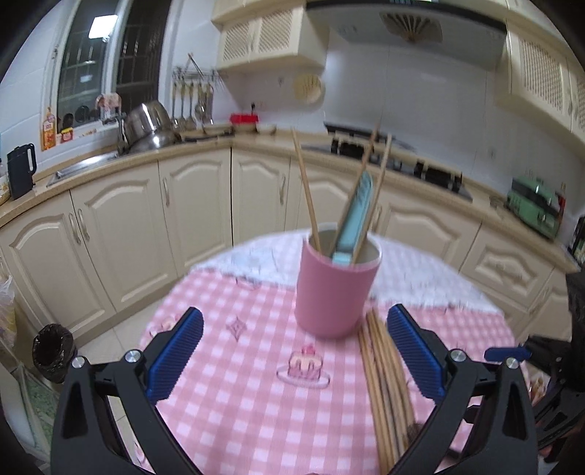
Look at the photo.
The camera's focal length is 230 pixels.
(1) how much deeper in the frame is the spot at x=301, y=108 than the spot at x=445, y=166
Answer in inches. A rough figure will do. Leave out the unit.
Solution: 25
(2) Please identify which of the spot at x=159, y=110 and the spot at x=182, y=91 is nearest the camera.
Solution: spot at x=159, y=110
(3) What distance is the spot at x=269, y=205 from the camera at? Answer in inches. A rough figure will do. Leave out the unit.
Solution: 44
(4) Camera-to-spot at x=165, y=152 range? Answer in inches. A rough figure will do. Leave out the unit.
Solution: 32
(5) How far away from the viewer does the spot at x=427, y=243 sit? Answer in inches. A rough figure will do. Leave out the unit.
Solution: 28
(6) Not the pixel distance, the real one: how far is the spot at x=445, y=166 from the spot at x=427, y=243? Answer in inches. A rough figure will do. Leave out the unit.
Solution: 14
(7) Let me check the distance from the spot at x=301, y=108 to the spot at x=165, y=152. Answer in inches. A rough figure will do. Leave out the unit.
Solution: 39
